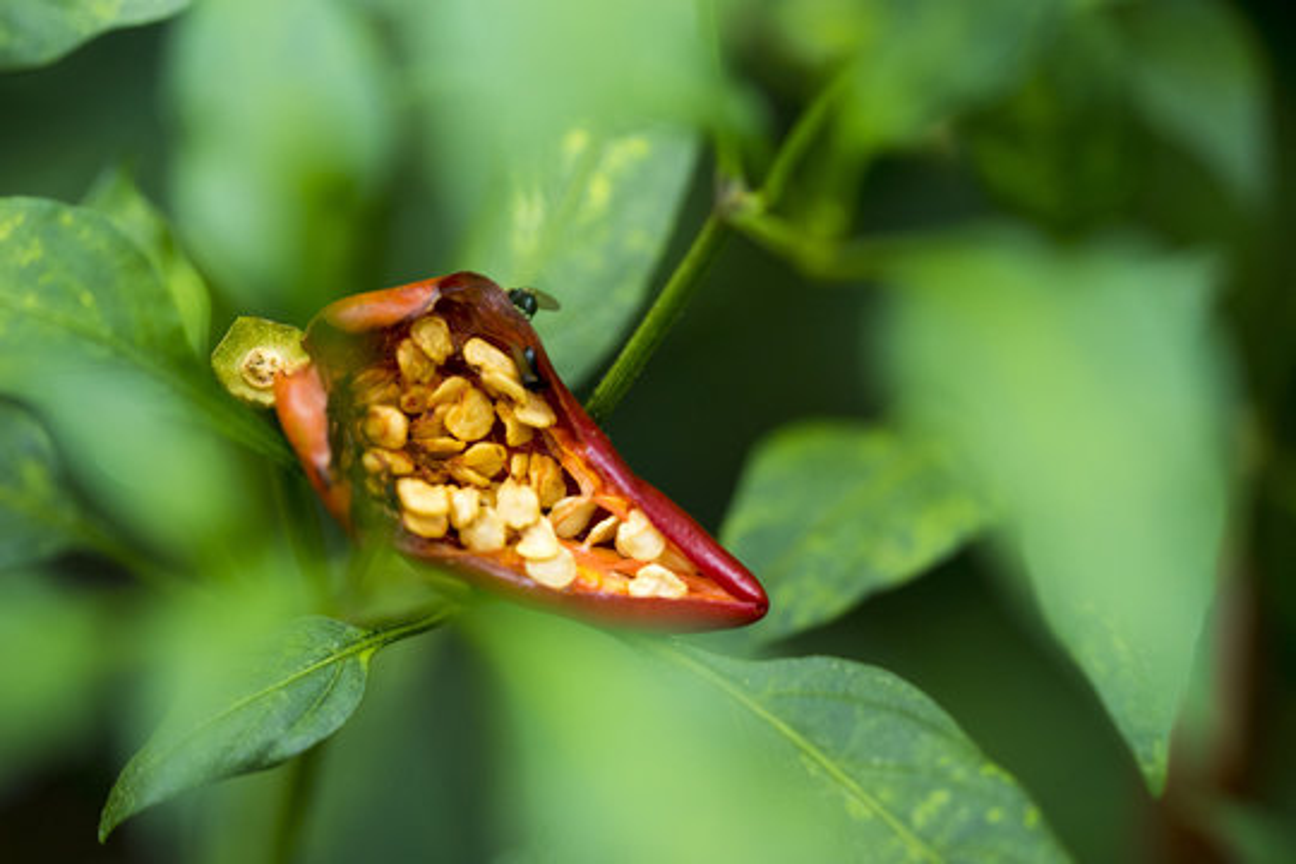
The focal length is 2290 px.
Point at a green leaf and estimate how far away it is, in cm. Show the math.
Position in the image: (1086, 442)
Endpoints: (1004, 231), (1162, 778)
Size in the image = √((1162 - 1004)² + (778 - 231)²) = 569 px
Physical size ≈ 5.6 cm
Distance from the camera = focal length · physical size / size in the image = 2290 · 5.6 / 569 = 22.5 cm
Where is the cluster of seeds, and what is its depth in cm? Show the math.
Position in the image: (495, 469)
Endpoints: (370, 368), (682, 596)
Size in the image = √((682 - 370)² + (596 - 368)²) = 386 px
Physical size ≈ 2.8 cm
Distance from the camera = focal length · physical size / size in the image = 2290 · 2.8 / 386 = 16.6 cm
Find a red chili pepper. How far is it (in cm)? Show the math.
Position in the image: (493, 462)
Endpoints: (306, 337), (738, 625)
Size in the image = √((738 - 306)² + (625 - 337)²) = 519 px
Physical size ≈ 3.8 cm
Distance from the camera = focal length · physical size / size in the image = 2290 · 3.8 / 519 = 16.8 cm
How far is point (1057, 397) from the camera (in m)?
0.226
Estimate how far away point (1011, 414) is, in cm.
22.5
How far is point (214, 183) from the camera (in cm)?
22.1
